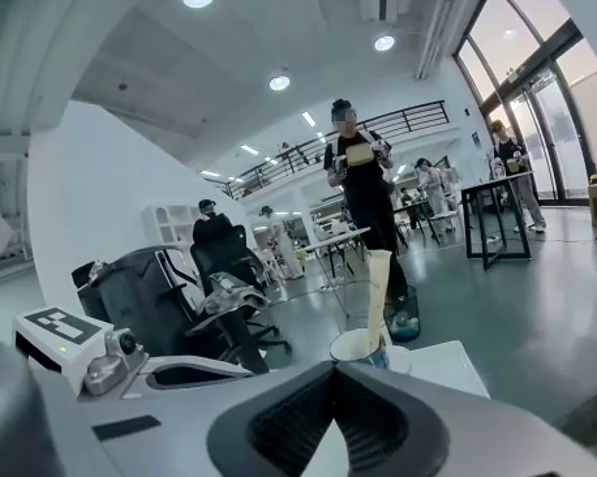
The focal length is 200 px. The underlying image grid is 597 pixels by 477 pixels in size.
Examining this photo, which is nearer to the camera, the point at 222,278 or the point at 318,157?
the point at 222,278

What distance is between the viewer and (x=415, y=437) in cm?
4.3

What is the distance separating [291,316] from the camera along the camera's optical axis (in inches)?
78.20

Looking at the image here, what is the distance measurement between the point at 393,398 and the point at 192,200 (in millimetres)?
3864

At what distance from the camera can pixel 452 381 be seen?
16.6cm

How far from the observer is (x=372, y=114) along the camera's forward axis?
5.377 meters

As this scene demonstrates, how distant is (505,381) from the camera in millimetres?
364

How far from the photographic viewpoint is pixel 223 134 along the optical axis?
6.559m

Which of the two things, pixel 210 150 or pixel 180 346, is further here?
pixel 210 150

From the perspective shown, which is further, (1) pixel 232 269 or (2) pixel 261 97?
(2) pixel 261 97

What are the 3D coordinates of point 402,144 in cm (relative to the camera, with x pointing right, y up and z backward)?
(275.7, 274.5, -484.4)

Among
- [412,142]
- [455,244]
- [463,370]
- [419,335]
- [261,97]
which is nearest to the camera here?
[463,370]

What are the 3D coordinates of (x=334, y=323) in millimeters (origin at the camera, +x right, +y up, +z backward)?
(277, -693, -1483)

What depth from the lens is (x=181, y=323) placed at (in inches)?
50.92

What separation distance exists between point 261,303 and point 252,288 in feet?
0.368

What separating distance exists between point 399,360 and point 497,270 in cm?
173.6

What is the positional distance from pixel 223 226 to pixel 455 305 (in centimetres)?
184.1

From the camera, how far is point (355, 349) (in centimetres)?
22.6

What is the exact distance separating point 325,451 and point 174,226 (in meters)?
3.223

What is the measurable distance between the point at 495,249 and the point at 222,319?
2396 mm

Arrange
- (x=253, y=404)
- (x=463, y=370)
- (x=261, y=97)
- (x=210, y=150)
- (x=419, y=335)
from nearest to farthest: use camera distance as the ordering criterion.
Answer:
(x=253, y=404)
(x=463, y=370)
(x=419, y=335)
(x=261, y=97)
(x=210, y=150)

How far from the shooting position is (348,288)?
220.4cm

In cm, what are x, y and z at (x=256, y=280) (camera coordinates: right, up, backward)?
(-33.4, -32.1, -152.0)
